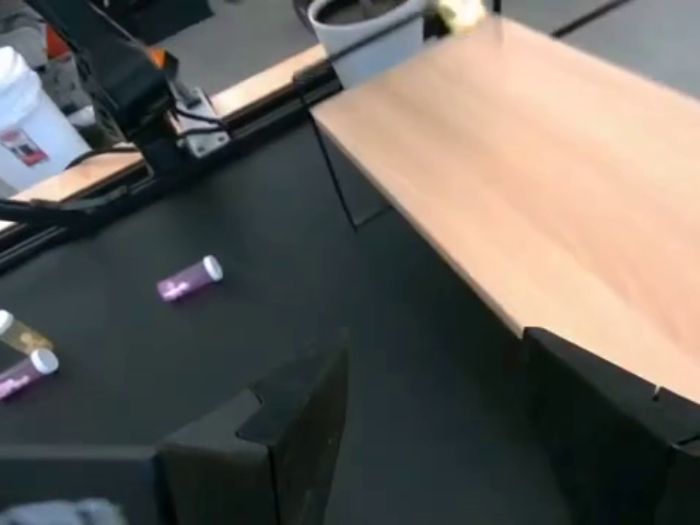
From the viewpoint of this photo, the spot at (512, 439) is 334 millimeters away.
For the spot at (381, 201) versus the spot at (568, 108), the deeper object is the spot at (381, 201).
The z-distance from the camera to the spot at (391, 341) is 415 millimeters.
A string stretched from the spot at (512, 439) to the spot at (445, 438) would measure 49 millimeters.
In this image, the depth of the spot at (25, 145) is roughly 2151 millimeters.
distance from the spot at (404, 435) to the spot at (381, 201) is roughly 262 millimeters
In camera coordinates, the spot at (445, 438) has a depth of 349 millimeters.
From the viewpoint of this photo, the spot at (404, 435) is 360 millimeters away.
